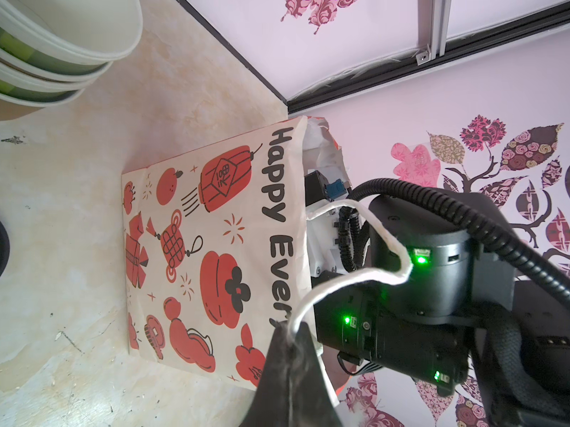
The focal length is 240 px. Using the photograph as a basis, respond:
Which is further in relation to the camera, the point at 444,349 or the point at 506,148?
the point at 506,148

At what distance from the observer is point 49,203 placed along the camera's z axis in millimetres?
245

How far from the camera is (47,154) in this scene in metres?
0.245

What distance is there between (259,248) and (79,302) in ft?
0.759

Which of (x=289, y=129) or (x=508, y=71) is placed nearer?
(x=289, y=129)

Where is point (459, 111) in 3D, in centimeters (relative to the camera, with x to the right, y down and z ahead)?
(44.1, -24.2, 58.7)

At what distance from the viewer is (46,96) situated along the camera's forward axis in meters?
0.173

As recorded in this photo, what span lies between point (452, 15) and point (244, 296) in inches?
27.77

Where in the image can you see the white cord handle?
(361,274)

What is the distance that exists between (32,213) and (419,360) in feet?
1.146

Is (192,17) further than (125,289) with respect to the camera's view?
Yes

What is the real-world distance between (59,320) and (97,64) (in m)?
0.237

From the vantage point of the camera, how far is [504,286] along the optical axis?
127 mm

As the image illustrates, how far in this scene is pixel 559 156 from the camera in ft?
1.625

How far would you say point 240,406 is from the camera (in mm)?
460

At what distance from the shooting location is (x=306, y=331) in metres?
0.088

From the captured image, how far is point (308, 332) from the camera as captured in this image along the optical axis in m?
0.087

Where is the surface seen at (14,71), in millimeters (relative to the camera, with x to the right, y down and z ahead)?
(-160, -78, 140)
